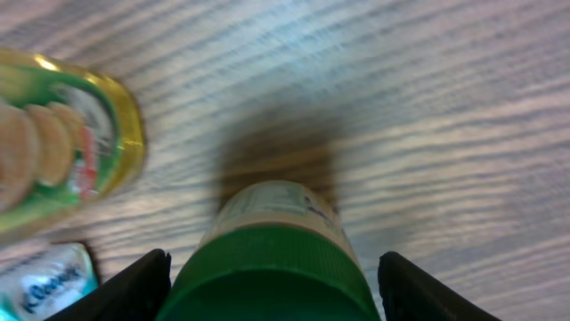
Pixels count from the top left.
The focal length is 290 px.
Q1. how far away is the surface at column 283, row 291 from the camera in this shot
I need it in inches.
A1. 2.8

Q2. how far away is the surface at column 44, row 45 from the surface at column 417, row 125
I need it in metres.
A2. 0.189

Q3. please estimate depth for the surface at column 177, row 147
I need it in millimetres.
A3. 149

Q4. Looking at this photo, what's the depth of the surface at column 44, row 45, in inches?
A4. 5.6

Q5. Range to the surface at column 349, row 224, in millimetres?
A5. 152

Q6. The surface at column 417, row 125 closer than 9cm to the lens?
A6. no

